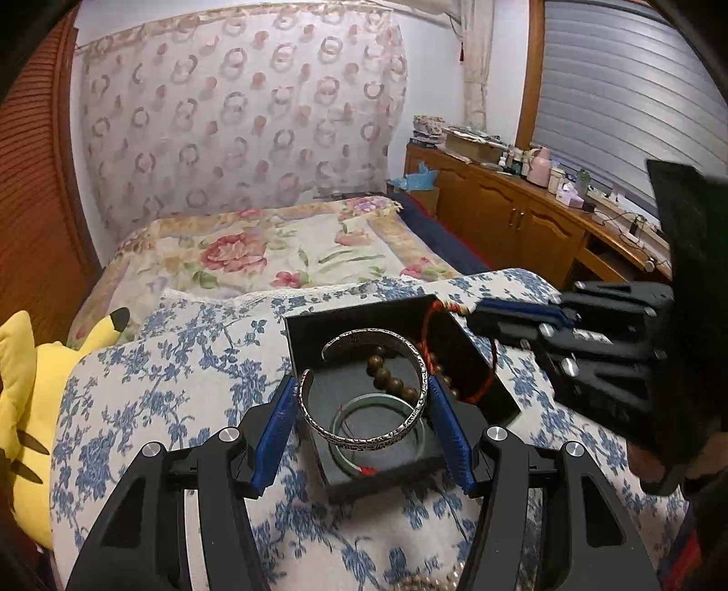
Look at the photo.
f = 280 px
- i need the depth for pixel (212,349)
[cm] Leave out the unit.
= 24.3
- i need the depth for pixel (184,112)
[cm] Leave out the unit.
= 115.1
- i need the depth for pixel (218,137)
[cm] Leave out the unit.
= 137.6
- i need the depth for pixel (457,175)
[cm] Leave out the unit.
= 158.7
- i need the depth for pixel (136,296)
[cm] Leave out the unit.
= 63.8
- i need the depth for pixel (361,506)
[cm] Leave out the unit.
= 15.2
